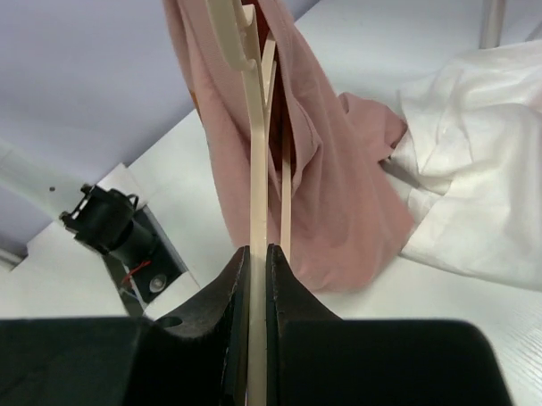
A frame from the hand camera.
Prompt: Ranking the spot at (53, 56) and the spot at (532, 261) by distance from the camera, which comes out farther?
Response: spot at (53, 56)

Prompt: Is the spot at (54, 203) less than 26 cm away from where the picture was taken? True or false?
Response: False.

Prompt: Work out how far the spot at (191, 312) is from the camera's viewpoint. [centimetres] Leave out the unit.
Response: 7.8

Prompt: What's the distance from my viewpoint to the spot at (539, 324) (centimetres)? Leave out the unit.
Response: 31.8

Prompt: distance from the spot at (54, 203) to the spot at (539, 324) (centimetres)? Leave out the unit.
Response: 56.4

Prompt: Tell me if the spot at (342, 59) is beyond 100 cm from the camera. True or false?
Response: False.

